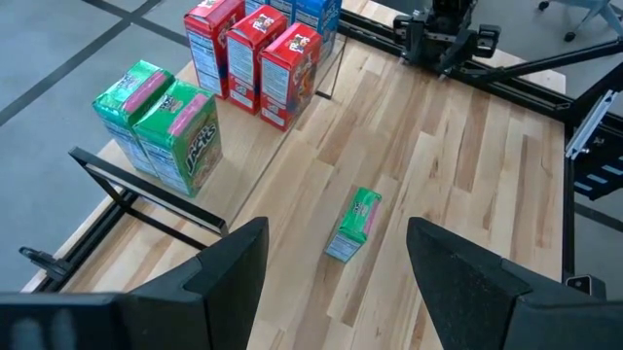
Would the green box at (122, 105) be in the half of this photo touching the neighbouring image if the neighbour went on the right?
no
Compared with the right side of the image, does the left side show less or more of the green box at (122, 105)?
more
